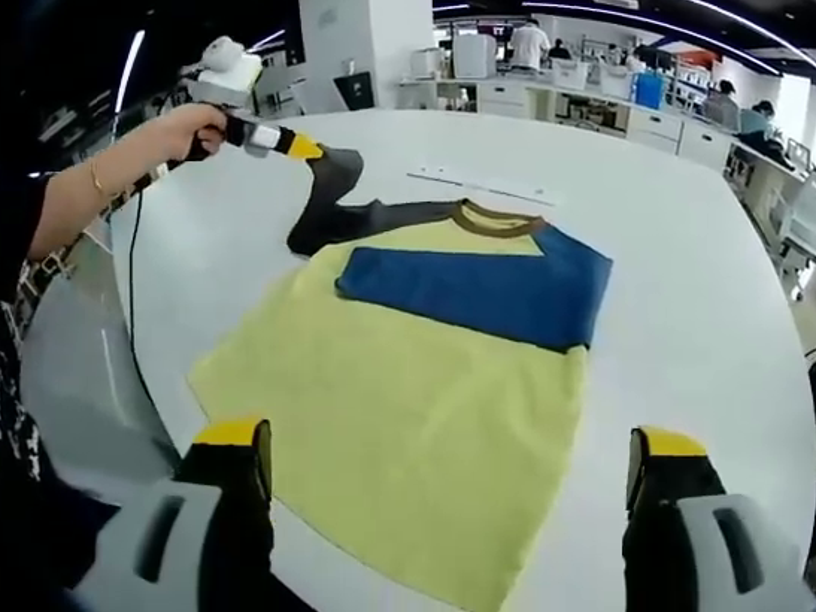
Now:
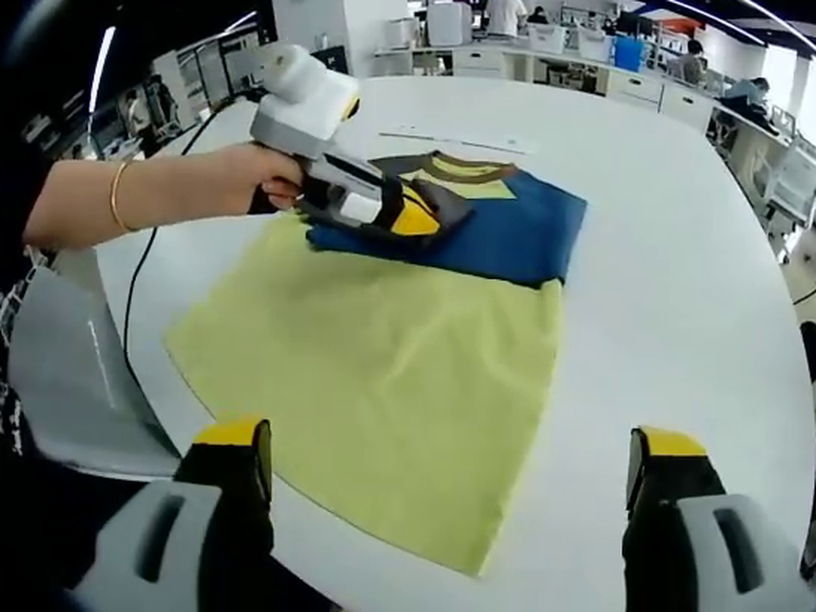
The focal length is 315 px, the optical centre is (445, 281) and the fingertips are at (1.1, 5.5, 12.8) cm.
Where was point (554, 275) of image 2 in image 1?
[579, 341]
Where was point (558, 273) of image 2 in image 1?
[584, 339]
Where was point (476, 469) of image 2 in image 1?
[497, 525]
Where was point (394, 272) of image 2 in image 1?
[421, 328]
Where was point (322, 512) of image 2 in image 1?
[345, 555]
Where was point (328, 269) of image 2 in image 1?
[356, 320]
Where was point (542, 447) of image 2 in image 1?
[560, 506]
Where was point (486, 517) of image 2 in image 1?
[504, 569]
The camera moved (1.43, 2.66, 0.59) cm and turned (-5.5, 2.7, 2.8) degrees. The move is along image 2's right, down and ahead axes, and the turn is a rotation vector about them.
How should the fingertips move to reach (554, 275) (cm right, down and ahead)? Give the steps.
Match in image 1: (579, 341)
Lens distortion: too large to triangulate
Estimated depth ≈ 26.5 cm
Right of the camera ≈ 9.5 cm
Down from the camera ≈ -0.6 cm
Offset = (right, down, depth) - fingertips = (9.5, -0.6, 26.5) - (1.1, 5.5, 12.8) = (8.4, -6.1, 13.7) cm
Between the fingers? no
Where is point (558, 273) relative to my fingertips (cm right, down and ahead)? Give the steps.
Match in image 1: (584, 339)
Lens distortion: too large to triangulate
Estimated depth ≈ 26.3 cm
Right of the camera ≈ 9.9 cm
Down from the camera ≈ -0.7 cm
Offset = (right, down, depth) - fingertips = (9.9, -0.7, 26.3) - (1.1, 5.5, 12.8) = (8.8, -6.2, 13.5) cm
Between the fingers? no
